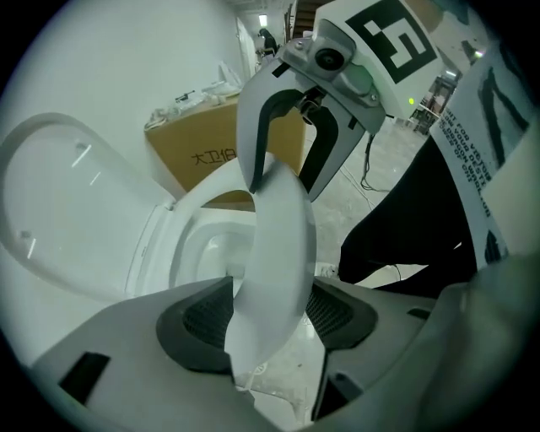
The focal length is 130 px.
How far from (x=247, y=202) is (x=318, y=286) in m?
0.89

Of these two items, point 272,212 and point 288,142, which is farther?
point 288,142

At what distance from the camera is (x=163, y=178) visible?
1.999 feet

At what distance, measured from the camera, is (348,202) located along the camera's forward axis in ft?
2.90

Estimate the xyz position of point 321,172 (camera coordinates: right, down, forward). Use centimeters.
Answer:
(4.3, -3.7, 10.4)

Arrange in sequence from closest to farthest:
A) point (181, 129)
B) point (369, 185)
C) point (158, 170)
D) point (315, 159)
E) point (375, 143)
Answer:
1. point (315, 159)
2. point (181, 129)
3. point (158, 170)
4. point (369, 185)
5. point (375, 143)

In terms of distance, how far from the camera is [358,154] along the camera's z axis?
1.18m

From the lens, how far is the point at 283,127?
488mm

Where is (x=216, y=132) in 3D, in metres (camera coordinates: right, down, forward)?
(-0.246, -0.374, 0.488)

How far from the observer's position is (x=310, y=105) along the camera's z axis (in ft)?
0.28

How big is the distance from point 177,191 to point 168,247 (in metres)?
0.59

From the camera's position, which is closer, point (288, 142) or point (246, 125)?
point (246, 125)

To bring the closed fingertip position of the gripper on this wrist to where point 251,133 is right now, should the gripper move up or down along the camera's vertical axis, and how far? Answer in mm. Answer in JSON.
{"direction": "up", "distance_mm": 116}

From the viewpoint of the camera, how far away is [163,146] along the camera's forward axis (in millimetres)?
511

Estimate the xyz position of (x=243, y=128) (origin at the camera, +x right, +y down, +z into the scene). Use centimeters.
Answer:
(-2.1, -6.6, 8.5)

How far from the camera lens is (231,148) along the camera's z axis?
0.56 meters

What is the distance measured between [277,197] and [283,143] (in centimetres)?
55.5

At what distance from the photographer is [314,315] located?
76 millimetres

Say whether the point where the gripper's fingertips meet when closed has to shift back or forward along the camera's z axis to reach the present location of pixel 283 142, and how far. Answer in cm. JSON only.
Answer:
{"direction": "forward", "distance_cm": 43.9}

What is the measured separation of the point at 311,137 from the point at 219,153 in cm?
125.3

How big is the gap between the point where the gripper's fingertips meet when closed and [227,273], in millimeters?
526

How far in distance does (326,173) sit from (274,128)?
516mm

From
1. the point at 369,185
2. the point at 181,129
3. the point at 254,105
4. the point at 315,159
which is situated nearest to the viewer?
the point at 254,105

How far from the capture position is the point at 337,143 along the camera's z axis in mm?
91

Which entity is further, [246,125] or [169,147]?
[169,147]

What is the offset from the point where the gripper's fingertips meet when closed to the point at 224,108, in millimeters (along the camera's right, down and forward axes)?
(-195, -484, 298)

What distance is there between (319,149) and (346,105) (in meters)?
0.04
